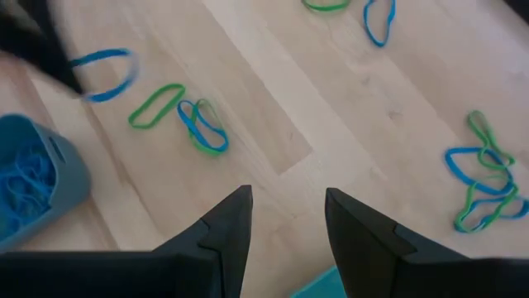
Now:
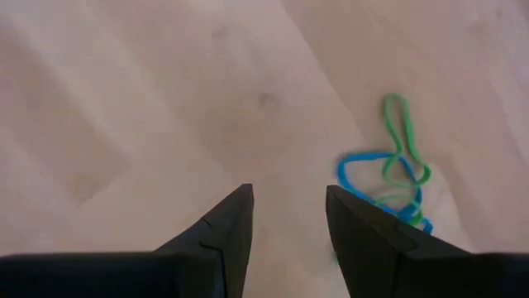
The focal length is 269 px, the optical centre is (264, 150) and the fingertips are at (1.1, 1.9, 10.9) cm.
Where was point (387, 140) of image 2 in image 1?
[475, 139]
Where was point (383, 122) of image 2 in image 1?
[470, 128]
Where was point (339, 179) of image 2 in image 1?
[449, 165]
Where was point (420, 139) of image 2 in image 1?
[499, 138]
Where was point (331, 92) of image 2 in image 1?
[433, 111]
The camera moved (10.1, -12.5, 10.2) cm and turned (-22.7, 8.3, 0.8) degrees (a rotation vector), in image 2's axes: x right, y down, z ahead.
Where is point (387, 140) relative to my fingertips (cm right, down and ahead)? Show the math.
In image 1: (475, 139)
Lens distortion: small
Without the rotation = (475, 139) rotated by (22.7, -8.3, -0.8) degrees = (434, 28)
Shift in y = 28 − 140 = -112 px
Pixels from centre = 28 − 150 = -122 px
Depth = (focal length × move down − pixels from centre × move ahead) ÷ shift = (269 × (-12.5) − (-122) × 10.2) ÷ (-112) = (-3362.5 − (-1244.4)) ÷ (-112) = -2118.1 ÷ (-112) = 18.9 cm
Right of the camera = (x − centre x) × depth ÷ focal length = (387 − 264) × 18.9 ÷ 269 = 8.6 cm
Down from the camera = (y − centre y) × depth ÷ focal length = (140 − 150) × 18.9 ÷ 269 = -0.7 cm
Offset = (right, down, depth) − fingertips = (8.6, -0.7, 18.9) − (1.1, 1.9, 10.9) = (7.5, -2.6, 8.0) cm
Is that point where the fingertips would close? no
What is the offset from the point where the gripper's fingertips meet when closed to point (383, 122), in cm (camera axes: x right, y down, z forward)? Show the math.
In image 1: (470, 128)
Lens distortion: small
Without the rotation = (470, 128) rotated by (22.7, -8.3, -0.8) degrees = (432, 16)
Shift in y = 16 − 122 = -106 px
Pixels from centre = 16 − 150 = -134 px
Depth = (focal length × move down − pixels from centre × move ahead) ÷ shift = (269 × (-12.5) − (-134) × 10.2) ÷ (-106) = (-3362.5 − (-1366.8)) ÷ (-106) = -1995.7 ÷ (-106) = 18.8 cm
Right of the camera = (x − centre x) × depth ÷ focal length = (383 − 264) × 18.8 ÷ 269 = 8.3 cm
Down from the camera = (y − centre y) × depth ÷ focal length = (122 − 150) × 18.8 ÷ 269 = -2.0 cm
Offset = (right, down, depth) − fingertips = (8.3, -2.0, 18.8) − (1.1, 1.9, 10.9) = (7.2, -3.9, 7.9) cm
Is that point where the fingertips would close? no
